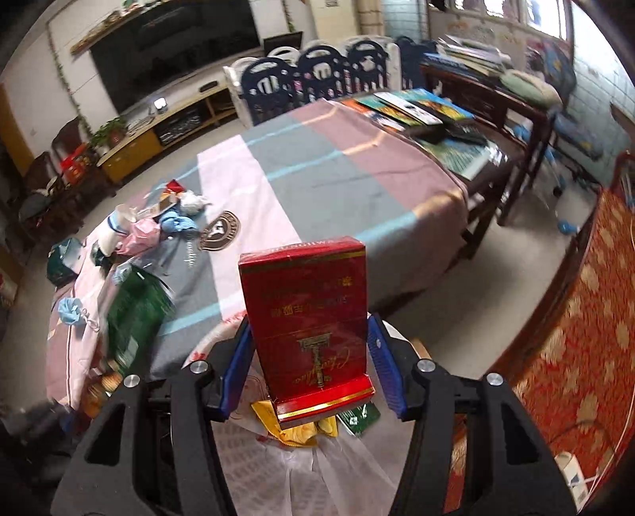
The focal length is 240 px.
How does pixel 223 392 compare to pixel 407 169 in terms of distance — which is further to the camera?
pixel 407 169

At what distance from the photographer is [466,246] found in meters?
0.72

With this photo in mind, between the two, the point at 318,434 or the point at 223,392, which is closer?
the point at 223,392

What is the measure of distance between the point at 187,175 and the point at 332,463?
66.8cm

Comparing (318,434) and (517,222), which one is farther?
(517,222)

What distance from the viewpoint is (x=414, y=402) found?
0.06 m

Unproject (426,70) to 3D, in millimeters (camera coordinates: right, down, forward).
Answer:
(440, -735, 671)

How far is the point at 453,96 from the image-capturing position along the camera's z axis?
67.8cm

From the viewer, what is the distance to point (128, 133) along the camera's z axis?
5.397 ft

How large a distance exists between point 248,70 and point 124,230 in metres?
1.33

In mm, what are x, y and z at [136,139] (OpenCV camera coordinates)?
(-1633, -1081, 1598)

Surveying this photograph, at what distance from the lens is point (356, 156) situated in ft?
1.40

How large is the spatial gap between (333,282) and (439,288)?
740 millimetres

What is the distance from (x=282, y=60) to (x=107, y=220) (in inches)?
55.81

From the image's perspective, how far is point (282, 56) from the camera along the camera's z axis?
5.431 ft

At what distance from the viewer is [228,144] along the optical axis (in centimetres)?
58.1

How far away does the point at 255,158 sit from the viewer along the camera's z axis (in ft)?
1.61

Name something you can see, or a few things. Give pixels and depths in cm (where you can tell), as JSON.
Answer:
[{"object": "red patterned sofa", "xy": [575, 337]}, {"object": "striped cloth", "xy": [317, 174], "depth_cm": 41.0}, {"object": "face mask", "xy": [69, 310]}, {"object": "red carton", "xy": [307, 317], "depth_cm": 10.6}, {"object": "bin liner", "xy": [301, 468]}]
